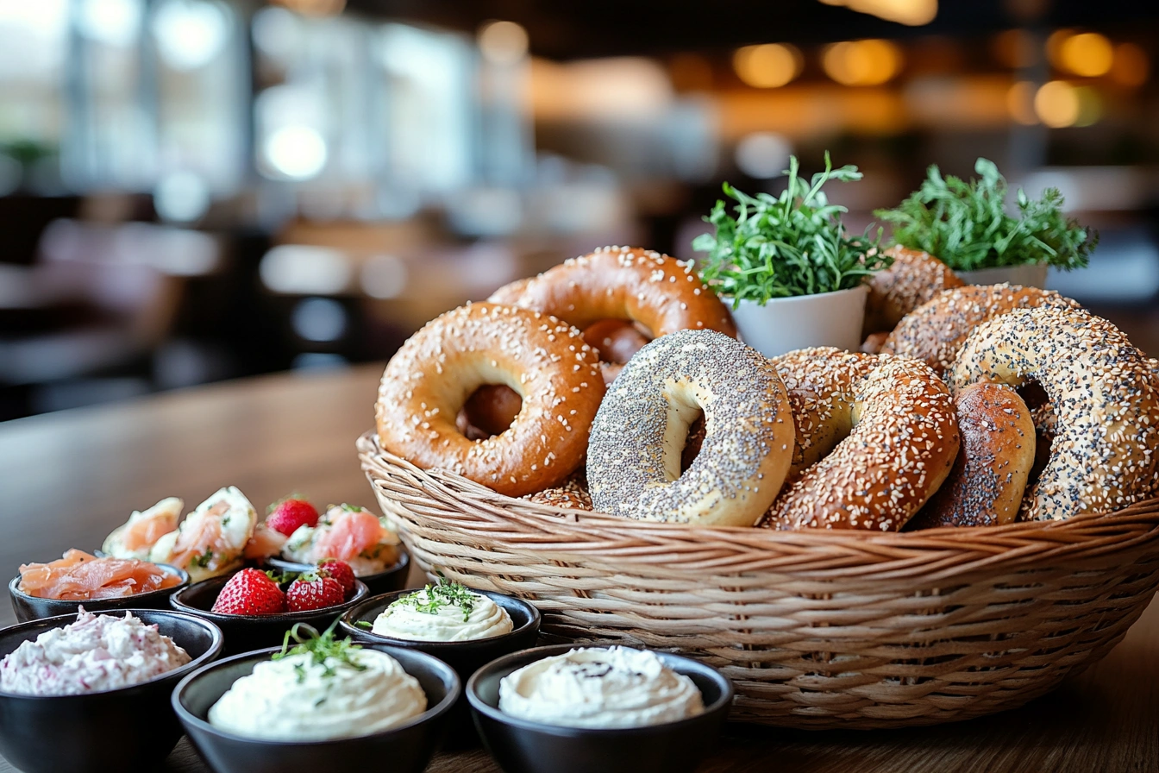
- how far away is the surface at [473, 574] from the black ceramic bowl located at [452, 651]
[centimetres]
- roughly 7.1 cm
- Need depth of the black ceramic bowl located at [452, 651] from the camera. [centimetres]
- roughly 63.1 cm
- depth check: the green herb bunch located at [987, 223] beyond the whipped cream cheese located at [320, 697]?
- yes
